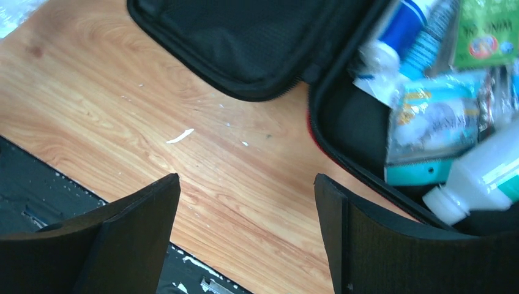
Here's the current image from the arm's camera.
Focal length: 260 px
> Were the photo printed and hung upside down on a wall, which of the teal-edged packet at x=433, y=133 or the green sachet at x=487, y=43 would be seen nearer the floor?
the green sachet
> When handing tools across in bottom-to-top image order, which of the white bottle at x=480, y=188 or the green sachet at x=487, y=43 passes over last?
the green sachet
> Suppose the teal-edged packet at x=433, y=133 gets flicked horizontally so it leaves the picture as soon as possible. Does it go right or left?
right
